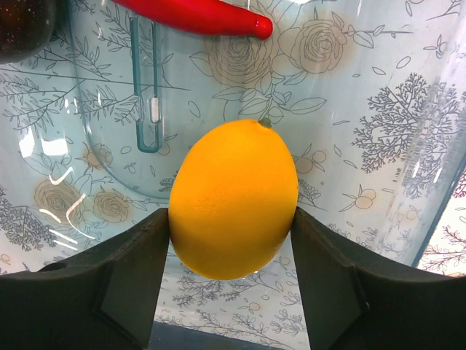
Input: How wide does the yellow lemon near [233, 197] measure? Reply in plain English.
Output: I'd put it at 2.3 inches.
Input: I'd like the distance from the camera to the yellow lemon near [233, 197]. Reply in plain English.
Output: 4.8 inches, roughly.
